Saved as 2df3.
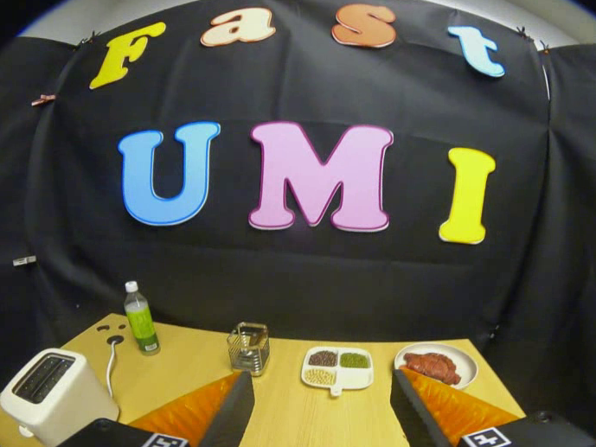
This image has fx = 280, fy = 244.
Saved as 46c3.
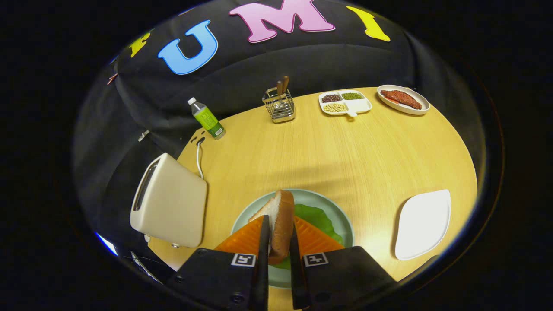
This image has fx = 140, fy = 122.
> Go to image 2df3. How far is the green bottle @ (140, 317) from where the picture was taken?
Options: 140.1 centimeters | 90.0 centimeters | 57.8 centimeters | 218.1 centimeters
57.8 centimeters
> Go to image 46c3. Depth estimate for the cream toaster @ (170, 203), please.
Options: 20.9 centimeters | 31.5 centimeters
20.9 centimeters
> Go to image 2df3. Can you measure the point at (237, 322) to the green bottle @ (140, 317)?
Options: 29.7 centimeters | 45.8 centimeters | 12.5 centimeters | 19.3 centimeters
29.7 centimeters
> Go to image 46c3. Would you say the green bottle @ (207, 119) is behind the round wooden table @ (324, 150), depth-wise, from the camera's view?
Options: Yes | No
Yes
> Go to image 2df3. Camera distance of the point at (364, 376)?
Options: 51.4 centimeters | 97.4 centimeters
51.4 centimeters
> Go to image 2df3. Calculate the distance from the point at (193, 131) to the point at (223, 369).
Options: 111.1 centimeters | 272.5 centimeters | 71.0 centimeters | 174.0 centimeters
71.0 centimeters
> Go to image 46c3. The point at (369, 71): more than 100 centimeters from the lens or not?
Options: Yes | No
No
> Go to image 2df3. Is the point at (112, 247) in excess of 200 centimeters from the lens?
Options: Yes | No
No
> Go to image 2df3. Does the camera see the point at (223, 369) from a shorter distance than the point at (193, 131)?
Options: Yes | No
Yes
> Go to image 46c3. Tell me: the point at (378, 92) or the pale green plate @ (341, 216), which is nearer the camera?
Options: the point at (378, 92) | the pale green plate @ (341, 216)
the pale green plate @ (341, 216)
